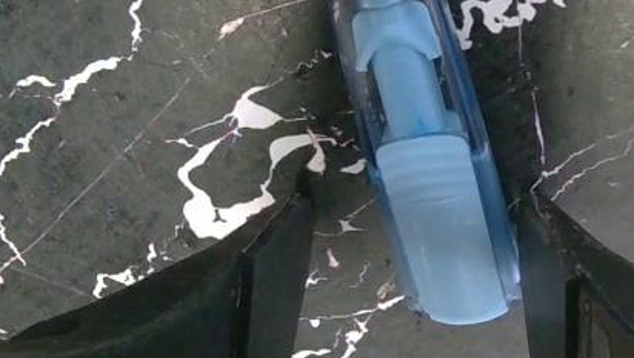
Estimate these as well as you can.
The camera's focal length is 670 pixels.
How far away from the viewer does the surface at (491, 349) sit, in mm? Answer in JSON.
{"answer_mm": 170}
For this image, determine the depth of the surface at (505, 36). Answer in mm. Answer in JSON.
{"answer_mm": 127}
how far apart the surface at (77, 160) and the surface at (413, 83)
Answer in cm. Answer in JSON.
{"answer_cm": 8}
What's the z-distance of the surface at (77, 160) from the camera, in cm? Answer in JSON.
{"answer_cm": 16}
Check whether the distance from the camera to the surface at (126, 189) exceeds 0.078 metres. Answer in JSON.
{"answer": true}
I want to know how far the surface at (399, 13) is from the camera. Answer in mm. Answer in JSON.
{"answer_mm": 118}
